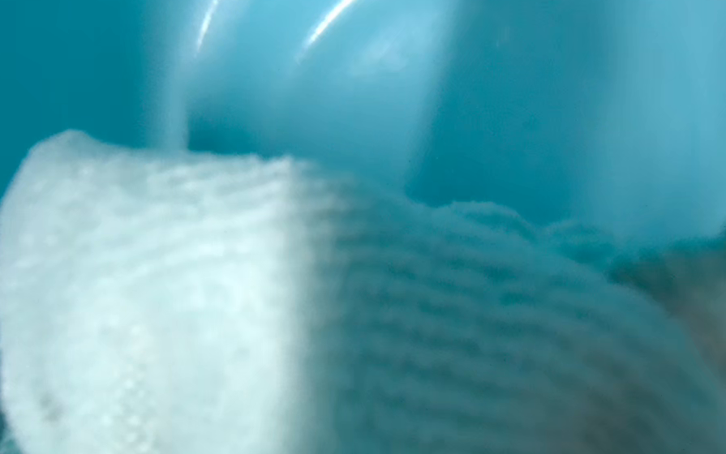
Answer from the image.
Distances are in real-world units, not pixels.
point 77,161–point 103,451 distance: 34 millimetres
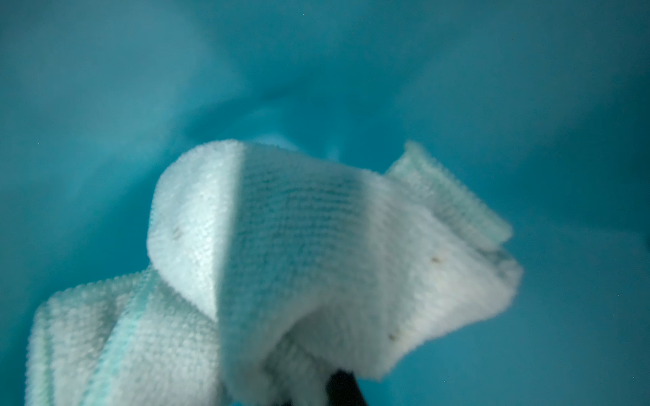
point 224,178–point 204,161 distance: 9 millimetres
